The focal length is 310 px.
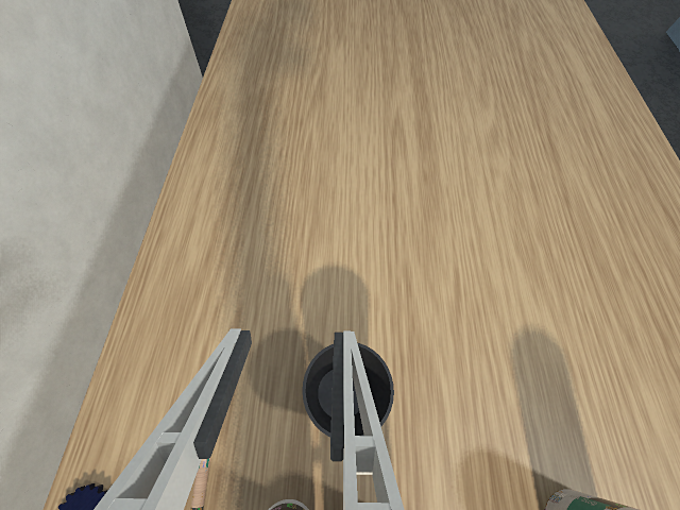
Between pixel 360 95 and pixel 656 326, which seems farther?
pixel 360 95

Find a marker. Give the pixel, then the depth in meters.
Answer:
(200,486), 0.299 meters

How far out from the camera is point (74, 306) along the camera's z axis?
678mm

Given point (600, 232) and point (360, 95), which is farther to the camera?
point (360, 95)

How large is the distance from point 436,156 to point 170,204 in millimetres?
425

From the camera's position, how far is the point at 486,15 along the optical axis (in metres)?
0.76

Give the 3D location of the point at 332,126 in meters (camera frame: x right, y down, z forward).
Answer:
(-0.014, -0.222, 0.545)

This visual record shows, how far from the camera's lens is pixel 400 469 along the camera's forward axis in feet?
1.08

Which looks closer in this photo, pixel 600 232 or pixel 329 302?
pixel 329 302

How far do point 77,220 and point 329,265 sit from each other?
0.60 metres

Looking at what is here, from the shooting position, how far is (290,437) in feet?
1.09

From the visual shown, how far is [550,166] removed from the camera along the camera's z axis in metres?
0.55

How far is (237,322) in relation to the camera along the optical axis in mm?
382

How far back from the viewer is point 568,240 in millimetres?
478

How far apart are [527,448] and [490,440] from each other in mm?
42

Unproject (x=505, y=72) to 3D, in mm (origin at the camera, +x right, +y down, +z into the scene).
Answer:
(347, -383, 659)

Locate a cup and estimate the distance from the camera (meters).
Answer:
(323,388), 0.353 meters

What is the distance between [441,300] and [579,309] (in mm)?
193

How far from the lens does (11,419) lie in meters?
0.55
